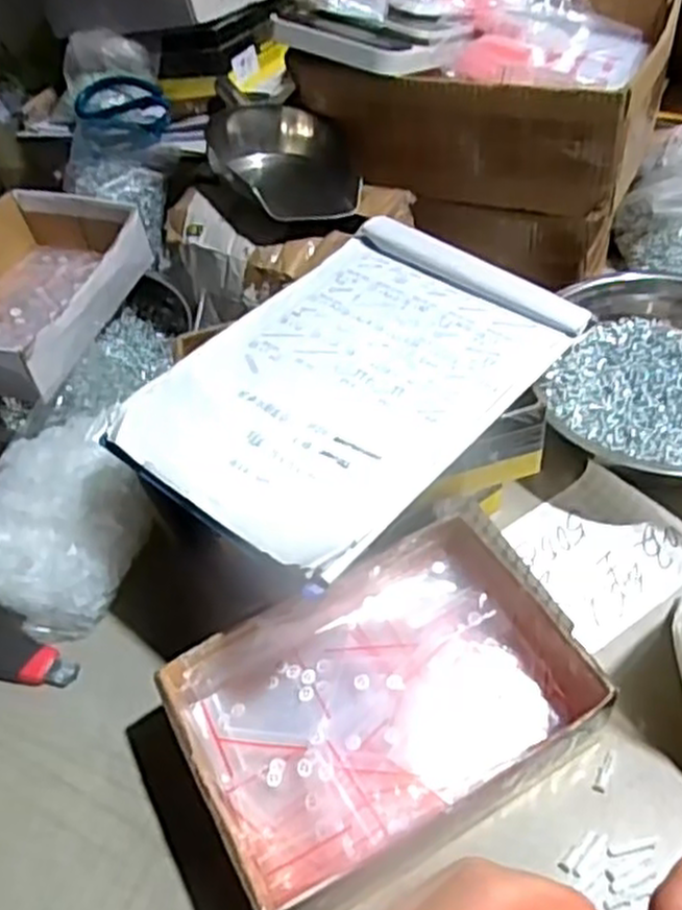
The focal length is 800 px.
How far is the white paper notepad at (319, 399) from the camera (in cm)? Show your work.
Edge pixels: (203, 518), (472, 255)
Real size ~ 27.4 cm
Size in pixels = sqrt((472 - 203)**2 + (518 - 255)**2) = 376 px
Depth = focal length * real size / size in pixels = 800 * 27.4 / 376 = 58.3 cm
